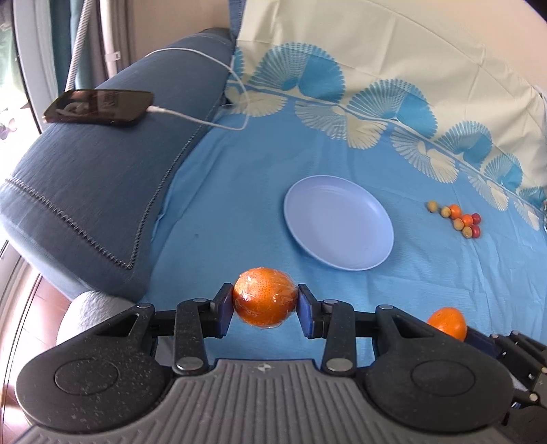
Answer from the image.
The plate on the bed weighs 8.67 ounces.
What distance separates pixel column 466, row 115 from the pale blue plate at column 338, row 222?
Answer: 58.7 cm
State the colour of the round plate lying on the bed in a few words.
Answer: pale blue
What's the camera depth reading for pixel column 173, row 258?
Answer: 33.0 cm
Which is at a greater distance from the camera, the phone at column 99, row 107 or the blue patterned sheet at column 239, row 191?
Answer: the blue patterned sheet
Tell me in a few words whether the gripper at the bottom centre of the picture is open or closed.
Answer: closed around an orange
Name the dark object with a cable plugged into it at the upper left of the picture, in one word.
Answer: phone
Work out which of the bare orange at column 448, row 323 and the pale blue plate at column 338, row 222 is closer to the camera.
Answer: the bare orange
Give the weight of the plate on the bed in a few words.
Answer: 8.67 ounces
